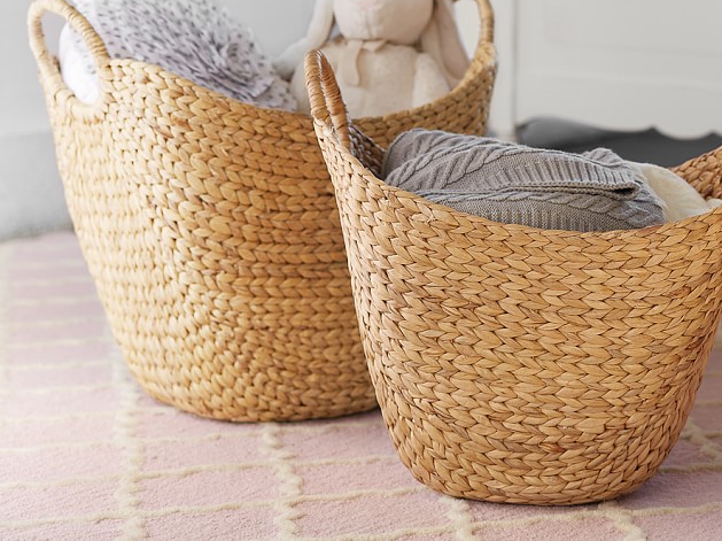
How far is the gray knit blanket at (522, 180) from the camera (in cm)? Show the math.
Edges: (381, 169), (658, 199)
Physical span ≈ 24.8 cm
Span in pixels = √((658 − 381)² + (199 − 169)²) = 279 px
Focal length ≈ 2470 px
Distance from the camera = focal length × physical span / span in pixels = 2470 × 24.8 / 279 = 219.6 cm
